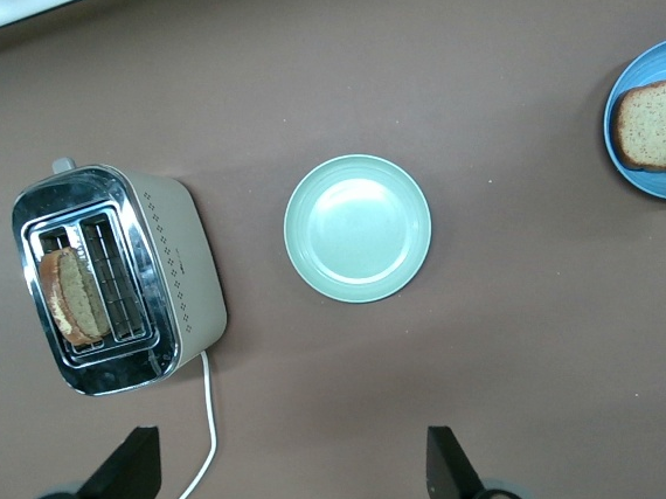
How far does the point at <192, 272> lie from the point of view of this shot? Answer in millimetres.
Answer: 558 millimetres
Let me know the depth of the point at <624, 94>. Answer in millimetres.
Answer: 584 millimetres
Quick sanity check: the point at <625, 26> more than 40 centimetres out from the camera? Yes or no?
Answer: yes
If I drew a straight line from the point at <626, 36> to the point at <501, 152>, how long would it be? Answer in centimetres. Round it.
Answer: 21 centimetres
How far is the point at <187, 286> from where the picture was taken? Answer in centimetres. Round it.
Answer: 54 centimetres
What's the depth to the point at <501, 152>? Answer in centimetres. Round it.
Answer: 61 centimetres
